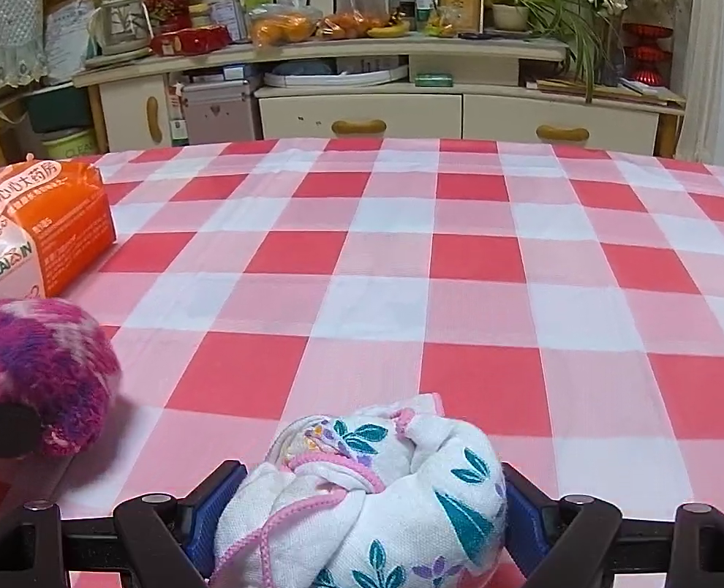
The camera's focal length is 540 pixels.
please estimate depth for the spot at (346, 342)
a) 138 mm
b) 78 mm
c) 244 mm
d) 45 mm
c
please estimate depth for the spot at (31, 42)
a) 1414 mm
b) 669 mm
a
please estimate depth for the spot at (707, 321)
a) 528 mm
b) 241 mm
b
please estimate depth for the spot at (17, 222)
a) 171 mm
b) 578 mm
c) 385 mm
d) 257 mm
d
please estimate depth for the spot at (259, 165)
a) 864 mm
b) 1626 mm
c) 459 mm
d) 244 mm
c
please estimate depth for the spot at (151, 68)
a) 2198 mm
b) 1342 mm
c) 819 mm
b
